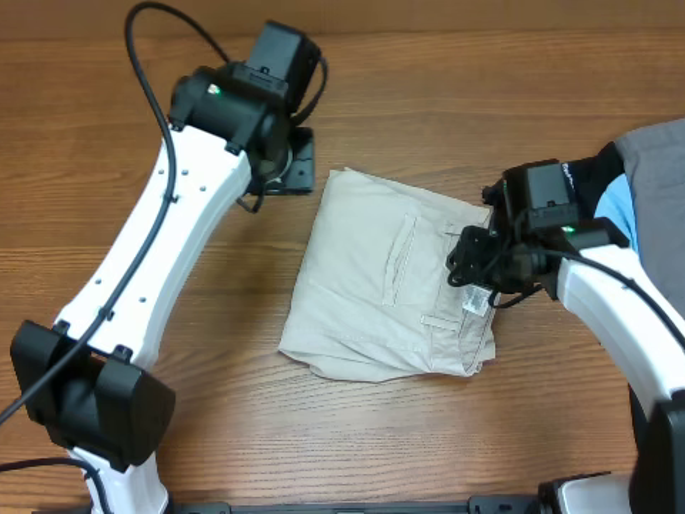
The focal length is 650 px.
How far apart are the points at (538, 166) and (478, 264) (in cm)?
15.2
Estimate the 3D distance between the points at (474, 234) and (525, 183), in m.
0.112
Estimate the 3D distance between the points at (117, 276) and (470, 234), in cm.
45.6
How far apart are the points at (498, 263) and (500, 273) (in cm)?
1.3
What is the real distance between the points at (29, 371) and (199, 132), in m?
0.206
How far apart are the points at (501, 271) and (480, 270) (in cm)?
3.6
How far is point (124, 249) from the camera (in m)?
0.457
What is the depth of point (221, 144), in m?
0.483
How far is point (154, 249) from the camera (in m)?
0.455
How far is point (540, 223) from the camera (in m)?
0.664
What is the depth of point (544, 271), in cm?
62.0
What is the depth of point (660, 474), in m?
0.450
